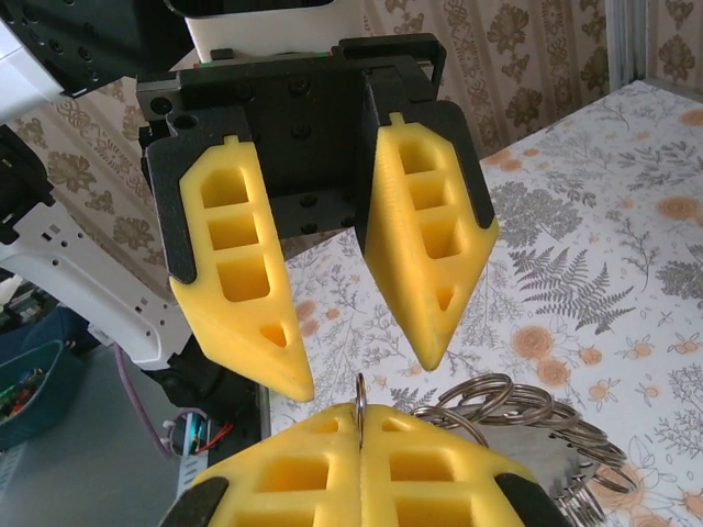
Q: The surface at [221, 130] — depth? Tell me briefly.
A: Somewhere near 113 millimeters.
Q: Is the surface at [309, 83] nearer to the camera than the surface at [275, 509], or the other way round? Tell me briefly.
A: The surface at [275, 509] is nearer the lens.
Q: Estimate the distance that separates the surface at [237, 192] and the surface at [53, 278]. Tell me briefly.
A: Somewhere around 366 millimeters.
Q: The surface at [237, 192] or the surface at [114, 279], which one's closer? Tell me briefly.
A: the surface at [237, 192]
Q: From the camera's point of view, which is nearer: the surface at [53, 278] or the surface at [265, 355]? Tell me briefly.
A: The surface at [265, 355], it seems.
